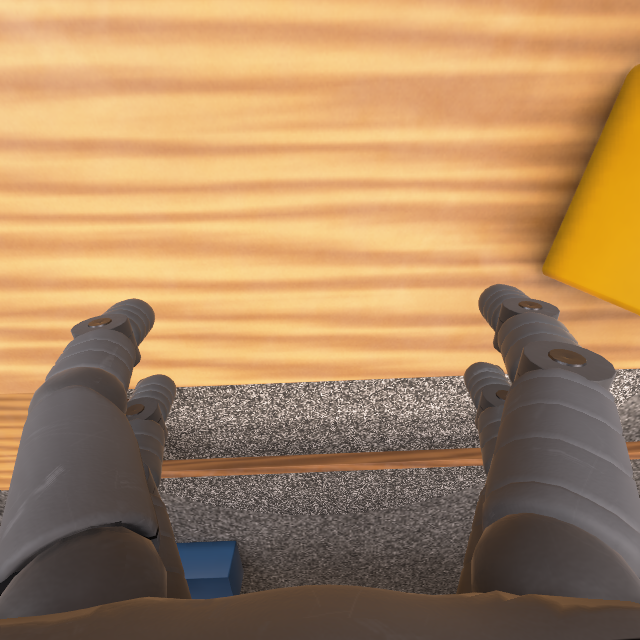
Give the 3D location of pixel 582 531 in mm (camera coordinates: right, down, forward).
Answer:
(33, 26, 39)

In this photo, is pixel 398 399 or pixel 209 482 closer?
pixel 398 399

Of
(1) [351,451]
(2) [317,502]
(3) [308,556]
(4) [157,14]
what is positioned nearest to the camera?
(4) [157,14]

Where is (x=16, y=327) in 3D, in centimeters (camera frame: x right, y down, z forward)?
(-41.3, 1.0, 42.4)

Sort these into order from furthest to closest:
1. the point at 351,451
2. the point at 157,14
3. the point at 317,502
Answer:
the point at 317,502
the point at 351,451
the point at 157,14

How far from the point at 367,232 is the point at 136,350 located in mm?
319

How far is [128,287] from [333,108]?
32.6 cm

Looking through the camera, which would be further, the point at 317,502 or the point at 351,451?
the point at 317,502

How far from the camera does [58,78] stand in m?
0.31

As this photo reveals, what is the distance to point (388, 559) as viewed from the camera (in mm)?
2075

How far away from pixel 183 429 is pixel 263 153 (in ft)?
5.16

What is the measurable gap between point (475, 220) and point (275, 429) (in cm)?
145.2

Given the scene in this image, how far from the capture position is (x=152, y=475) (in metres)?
0.10

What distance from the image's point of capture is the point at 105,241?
0.38 metres

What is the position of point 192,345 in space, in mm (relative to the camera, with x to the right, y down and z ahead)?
(-180, 36, 440)

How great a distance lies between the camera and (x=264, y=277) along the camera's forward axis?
40.1cm

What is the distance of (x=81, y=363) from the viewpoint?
0.08 meters

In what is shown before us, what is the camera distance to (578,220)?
13.85 inches

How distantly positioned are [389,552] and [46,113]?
100.49 inches

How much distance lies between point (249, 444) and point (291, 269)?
146.4 centimetres

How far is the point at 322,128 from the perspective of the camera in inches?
13.13

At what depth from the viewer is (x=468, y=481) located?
5.817 ft
